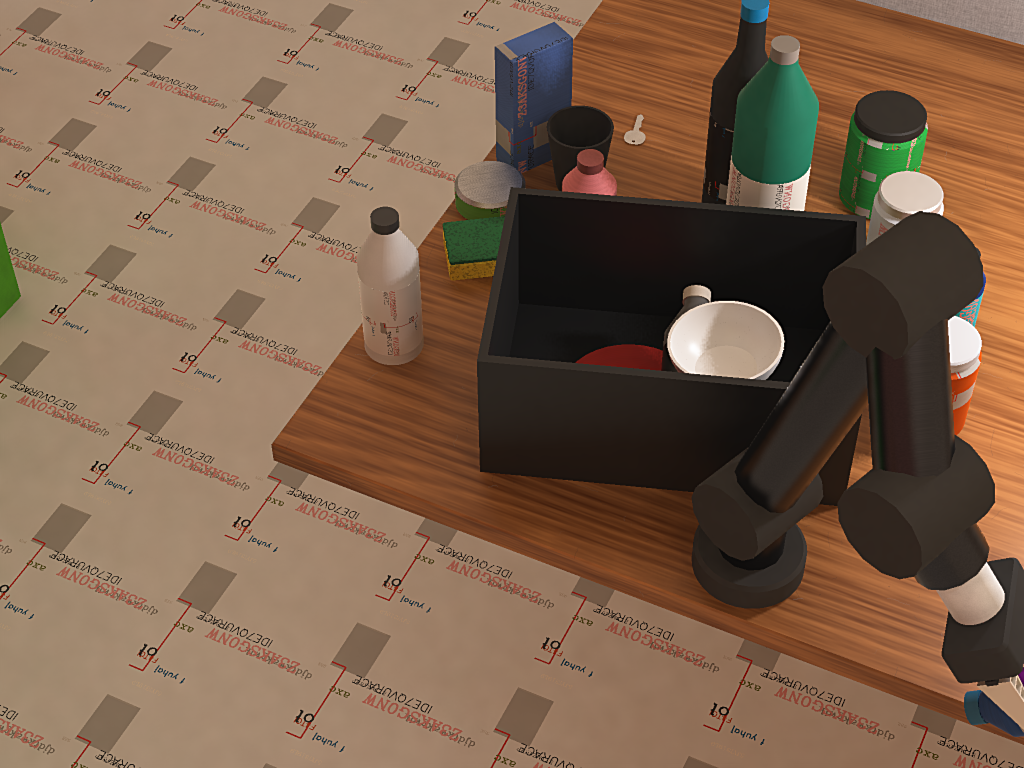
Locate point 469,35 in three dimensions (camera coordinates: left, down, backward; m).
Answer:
(0.083, -0.683, -3.668)

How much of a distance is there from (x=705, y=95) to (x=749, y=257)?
1.389 ft

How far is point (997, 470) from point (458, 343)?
60.1 centimetres

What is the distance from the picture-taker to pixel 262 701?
2633mm

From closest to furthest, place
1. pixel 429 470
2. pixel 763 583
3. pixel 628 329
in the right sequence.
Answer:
pixel 763 583
pixel 429 470
pixel 628 329

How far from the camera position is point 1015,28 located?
244.8 centimetres

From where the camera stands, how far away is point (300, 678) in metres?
2.659

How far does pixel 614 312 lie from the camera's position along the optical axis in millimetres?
2125

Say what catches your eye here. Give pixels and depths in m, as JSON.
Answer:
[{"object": "box", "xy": [531, 93], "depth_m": 2.210}, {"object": "key", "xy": [635, 134], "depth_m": 2.336}]

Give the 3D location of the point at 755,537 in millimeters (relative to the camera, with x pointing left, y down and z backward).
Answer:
(-228, 144, -1756)

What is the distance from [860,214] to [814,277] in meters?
0.215

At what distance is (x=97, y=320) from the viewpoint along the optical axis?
3.144 meters

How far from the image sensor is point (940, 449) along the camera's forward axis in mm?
1474

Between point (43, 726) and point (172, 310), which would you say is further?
point (172, 310)

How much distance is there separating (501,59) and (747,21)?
0.308m

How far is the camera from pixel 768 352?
1930 mm

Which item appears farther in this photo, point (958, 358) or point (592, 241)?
point (592, 241)

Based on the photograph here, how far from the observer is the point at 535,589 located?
2.762 meters
